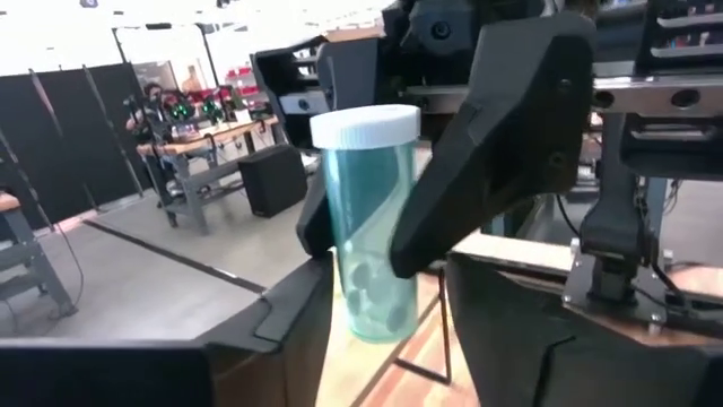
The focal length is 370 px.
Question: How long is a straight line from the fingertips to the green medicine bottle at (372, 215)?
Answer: about 0.020 m

